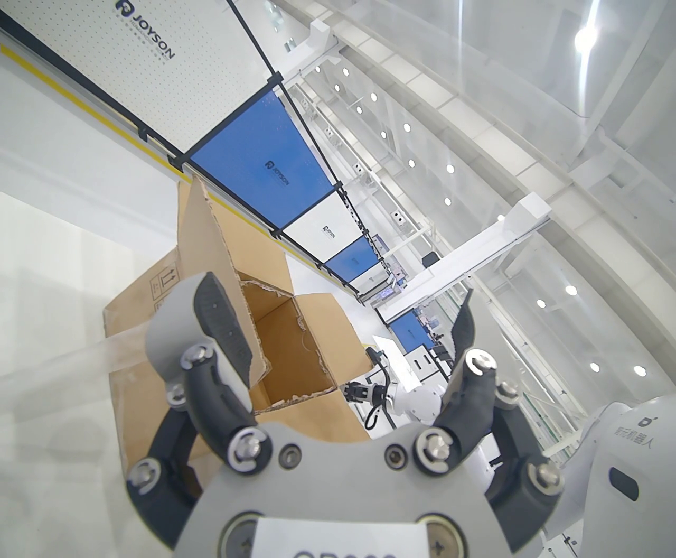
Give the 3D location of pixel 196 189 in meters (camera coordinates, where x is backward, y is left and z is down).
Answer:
(-0.261, 0.155, -0.095)

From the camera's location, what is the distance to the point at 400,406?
60.1cm

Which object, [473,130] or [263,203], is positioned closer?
[263,203]

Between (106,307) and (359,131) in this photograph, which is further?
(359,131)

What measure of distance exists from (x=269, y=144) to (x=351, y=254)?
246.4 cm

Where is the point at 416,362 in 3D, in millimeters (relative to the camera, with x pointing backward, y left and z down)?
(-3058, -896, 1018)

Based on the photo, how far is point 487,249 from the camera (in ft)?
16.252

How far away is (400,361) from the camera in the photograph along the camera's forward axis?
2.119 meters

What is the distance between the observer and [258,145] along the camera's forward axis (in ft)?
7.394

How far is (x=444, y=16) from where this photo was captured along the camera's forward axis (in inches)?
159.68

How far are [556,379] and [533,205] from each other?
425.5 centimetres

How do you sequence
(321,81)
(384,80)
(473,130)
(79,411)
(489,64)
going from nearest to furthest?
(79,411) → (489,64) → (473,130) → (384,80) → (321,81)

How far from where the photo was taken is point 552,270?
5.132 m

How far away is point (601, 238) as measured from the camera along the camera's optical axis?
407.9cm

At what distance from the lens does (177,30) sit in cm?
142.7

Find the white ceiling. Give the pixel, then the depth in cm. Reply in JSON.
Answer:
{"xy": [475, 104], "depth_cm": 489.6}

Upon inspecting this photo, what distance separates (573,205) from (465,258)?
6.748 ft

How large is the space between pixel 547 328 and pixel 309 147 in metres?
6.793
